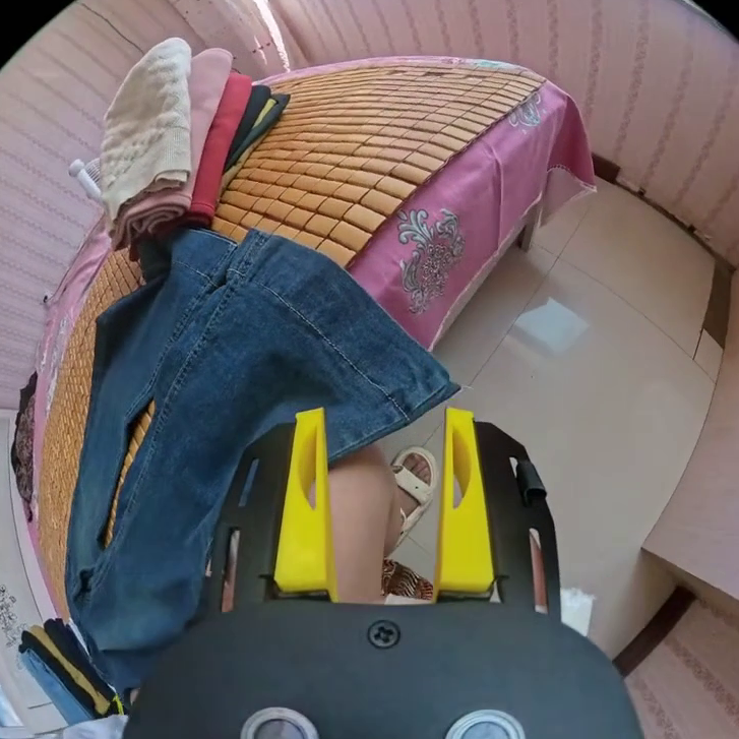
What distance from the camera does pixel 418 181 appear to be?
254 mm

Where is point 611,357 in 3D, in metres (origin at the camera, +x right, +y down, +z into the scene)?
(0.623, -0.054, 0.579)

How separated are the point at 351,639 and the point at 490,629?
0.027 meters

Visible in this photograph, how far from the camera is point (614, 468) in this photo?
506 mm

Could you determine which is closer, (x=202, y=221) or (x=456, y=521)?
(x=456, y=521)

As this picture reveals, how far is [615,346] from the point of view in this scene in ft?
1.910

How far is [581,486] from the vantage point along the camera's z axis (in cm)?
52.5

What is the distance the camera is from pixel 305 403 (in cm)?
24.4

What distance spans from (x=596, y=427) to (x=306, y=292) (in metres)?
0.706

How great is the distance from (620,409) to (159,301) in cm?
96.2

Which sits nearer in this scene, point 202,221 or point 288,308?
point 288,308

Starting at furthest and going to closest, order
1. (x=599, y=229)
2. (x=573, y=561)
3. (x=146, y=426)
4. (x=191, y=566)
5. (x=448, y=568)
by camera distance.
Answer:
(x=599, y=229) > (x=573, y=561) > (x=146, y=426) > (x=191, y=566) > (x=448, y=568)

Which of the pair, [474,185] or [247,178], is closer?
[474,185]

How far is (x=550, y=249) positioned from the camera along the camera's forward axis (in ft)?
2.337

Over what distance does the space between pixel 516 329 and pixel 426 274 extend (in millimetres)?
480

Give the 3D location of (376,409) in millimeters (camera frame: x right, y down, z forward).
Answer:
(5, 30, 216)

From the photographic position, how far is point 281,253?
0.269 meters

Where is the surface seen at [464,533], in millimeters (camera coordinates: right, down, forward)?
(24, 41, 62)

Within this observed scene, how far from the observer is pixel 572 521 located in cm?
50.7

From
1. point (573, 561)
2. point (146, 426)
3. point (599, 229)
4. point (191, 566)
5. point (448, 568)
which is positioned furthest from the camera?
point (599, 229)

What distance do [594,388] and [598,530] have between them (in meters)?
0.355

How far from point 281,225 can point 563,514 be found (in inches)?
30.92

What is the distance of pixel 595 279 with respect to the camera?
0.645 metres
